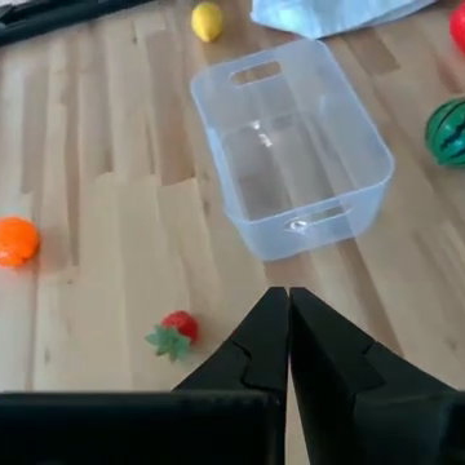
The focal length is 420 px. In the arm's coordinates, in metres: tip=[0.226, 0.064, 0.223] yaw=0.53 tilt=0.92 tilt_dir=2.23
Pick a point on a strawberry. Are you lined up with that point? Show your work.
Strawberry: at (177, 331)
Where the gripper would land if lowered vertically: (323, 432)
Gap right in the picture ≈ -0.111 m
Gap up in the picture ≈ 0.074 m
Picture right, in the arm's axes = (cos(yaw), sin(yaw)) = (cos(0.53), sin(0.53)) = (0.863, 0.506)
Picture up, in the arm's axes = (-sin(yaw), cos(yaw)) = (-0.506, 0.863)
Move = gap right × picture right + gap up × picture up = -0.111 × (0.863, 0.506) + 0.074 × (-0.506, 0.863) = (-0.133, 0.008) m
Target = tip + move = (0.226, 0.064) + (-0.133, 0.008) = (0.093, 0.072) m
Distance to move = √((-0.133)² + 0.008²) = 0.133 m
Lined up (within 0.02 m)? 0.133 ≥ 0.02, so no
